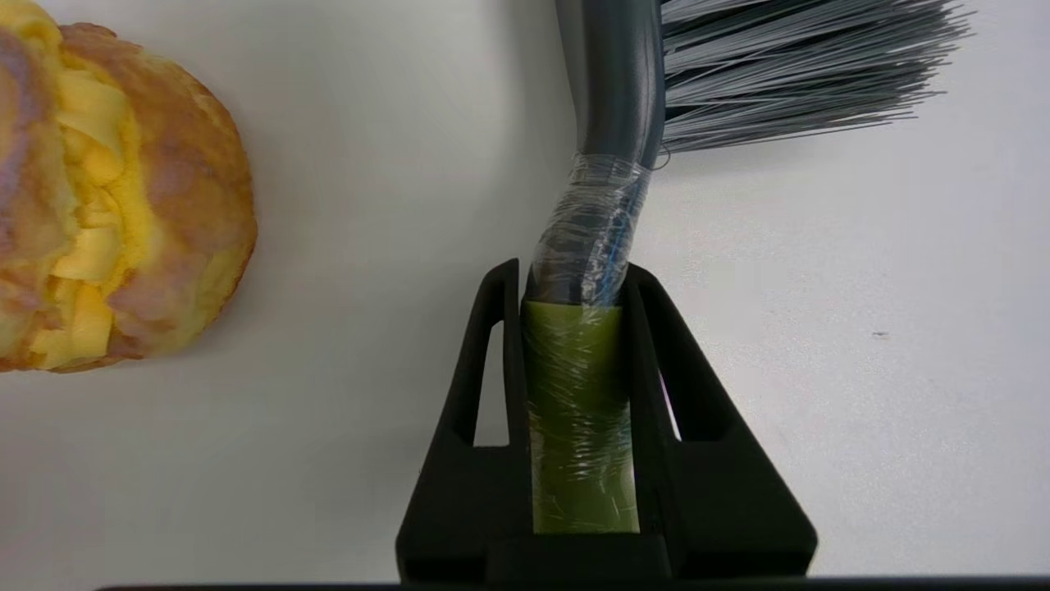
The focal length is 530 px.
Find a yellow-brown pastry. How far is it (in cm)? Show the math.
Location: (106, 198)
Endpoints: (128, 41), (128, 359)
Size in pixels = 359 - 41 = 318 px
True size: about 6.9 cm
Depth = focal length * true size / size in pixels = 530 * 6.9 / 318 = 11.5 cm
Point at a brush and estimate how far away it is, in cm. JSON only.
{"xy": [581, 410], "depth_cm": 10.3}
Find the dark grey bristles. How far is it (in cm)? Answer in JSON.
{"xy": [787, 69], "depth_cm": 11.6}
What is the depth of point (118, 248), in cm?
10.3
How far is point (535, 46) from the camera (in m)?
0.142
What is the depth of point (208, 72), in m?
0.136
